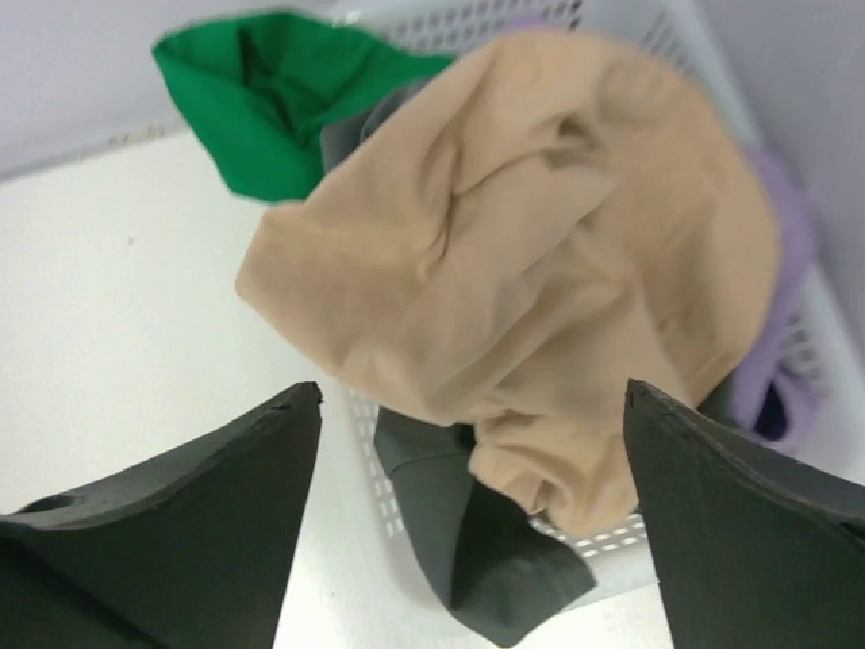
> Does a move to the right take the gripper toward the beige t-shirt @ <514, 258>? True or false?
True
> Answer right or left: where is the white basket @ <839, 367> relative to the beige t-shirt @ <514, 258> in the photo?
right
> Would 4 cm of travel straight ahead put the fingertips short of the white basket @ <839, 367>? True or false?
True
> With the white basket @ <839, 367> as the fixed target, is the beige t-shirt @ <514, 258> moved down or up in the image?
down
